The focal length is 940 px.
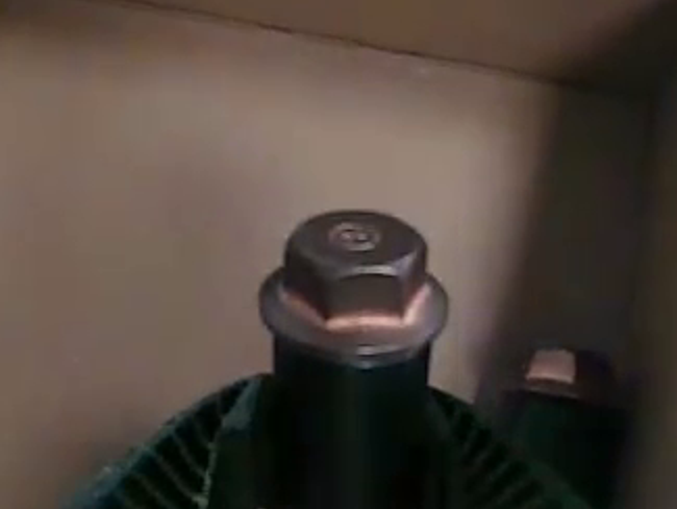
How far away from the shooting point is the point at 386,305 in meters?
0.114

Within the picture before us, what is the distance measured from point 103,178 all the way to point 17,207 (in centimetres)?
1.8

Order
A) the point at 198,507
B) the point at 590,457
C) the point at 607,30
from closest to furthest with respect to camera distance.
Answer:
the point at 198,507 < the point at 590,457 < the point at 607,30

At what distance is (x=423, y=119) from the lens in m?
0.194

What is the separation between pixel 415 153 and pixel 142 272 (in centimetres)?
6.0

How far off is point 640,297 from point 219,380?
80 millimetres

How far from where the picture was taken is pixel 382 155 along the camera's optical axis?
192 millimetres

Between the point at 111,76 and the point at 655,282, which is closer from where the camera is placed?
the point at 655,282

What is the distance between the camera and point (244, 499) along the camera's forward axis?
0.401 ft

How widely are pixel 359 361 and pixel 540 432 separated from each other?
2.07 inches

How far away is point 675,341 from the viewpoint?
0.473 ft

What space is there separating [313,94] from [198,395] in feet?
0.219

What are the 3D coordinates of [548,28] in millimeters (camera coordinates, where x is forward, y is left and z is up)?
(184, -41, 44)

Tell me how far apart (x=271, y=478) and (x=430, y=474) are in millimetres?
22

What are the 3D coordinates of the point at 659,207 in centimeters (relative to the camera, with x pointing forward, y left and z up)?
(17.2, -5.9, 0.9)

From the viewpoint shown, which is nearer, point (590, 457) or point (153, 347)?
point (590, 457)

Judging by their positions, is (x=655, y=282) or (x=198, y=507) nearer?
(x=198, y=507)

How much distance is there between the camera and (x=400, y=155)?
19.2cm

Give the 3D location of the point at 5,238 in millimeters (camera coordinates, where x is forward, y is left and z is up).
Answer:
(192, 67, 3)

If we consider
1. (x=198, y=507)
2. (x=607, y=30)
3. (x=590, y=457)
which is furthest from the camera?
(x=607, y=30)

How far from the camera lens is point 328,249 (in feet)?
0.376

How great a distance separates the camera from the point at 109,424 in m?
0.178

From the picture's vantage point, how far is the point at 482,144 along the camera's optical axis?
0.627ft
